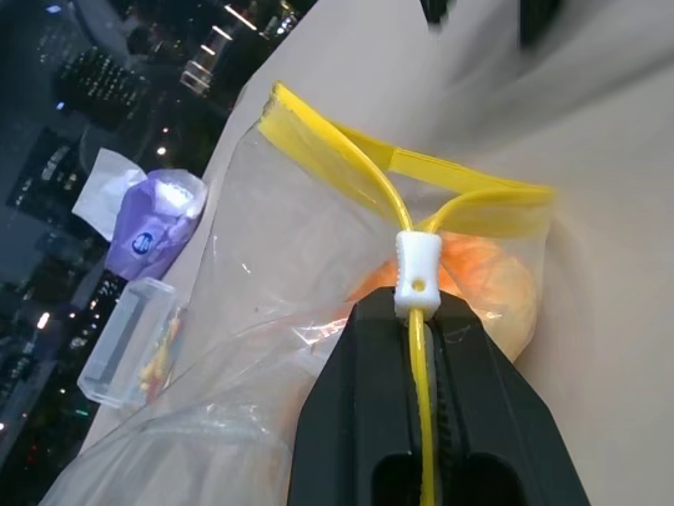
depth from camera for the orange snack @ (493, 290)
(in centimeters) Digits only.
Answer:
12.2
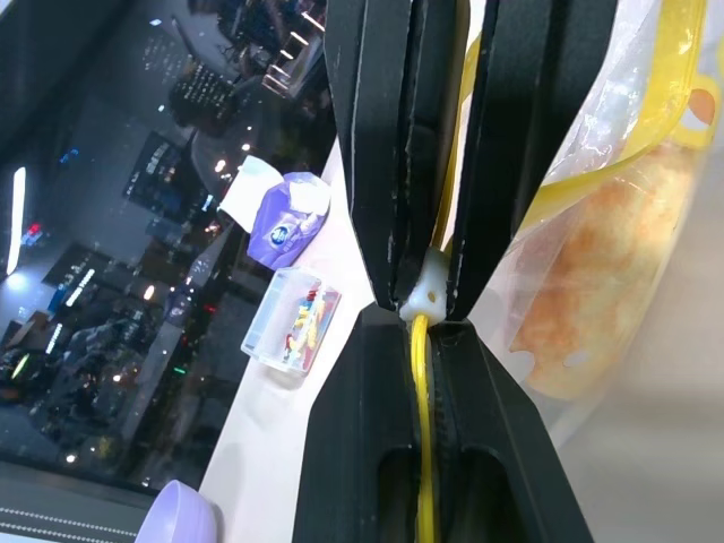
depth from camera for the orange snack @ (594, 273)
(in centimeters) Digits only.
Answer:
14.6
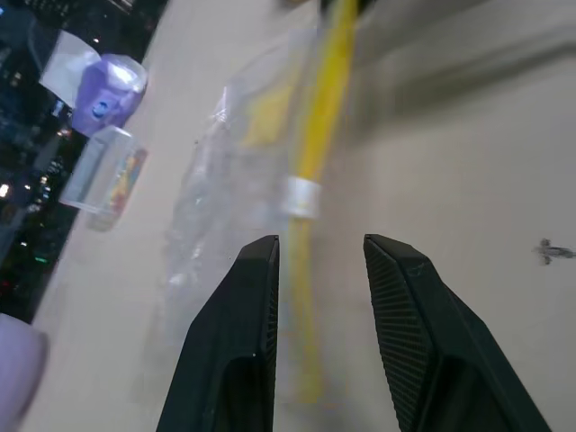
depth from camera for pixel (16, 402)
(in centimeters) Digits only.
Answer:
34.1
